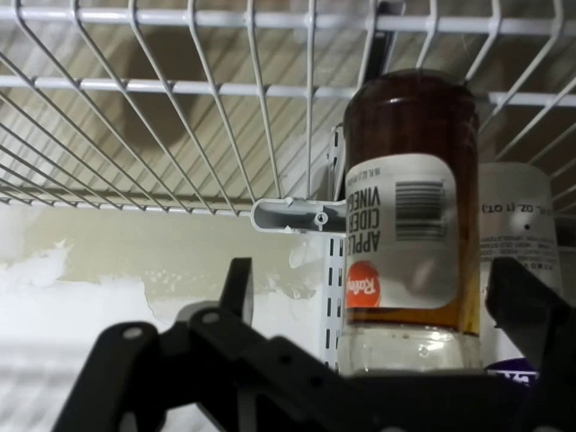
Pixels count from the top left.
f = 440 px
point column 270, row 90 vs point column 118, row 127, which is further away point column 118, row 127
From this vantage point, how far off is point column 286, row 327, in centimeters? 45.1 centimetres
distance from camera to point column 249, row 119, in centimeters? 27.2 centimetres
Quick check: how far is point column 533, row 41 from point column 286, row 327, in centimeters? 34.3 centimetres
What's the z-distance of point column 533, row 41 from the camera, in centimeters? 18.5 centimetres
Tell which is farther away: point column 285, row 303 or point column 143, row 350. point column 285, row 303
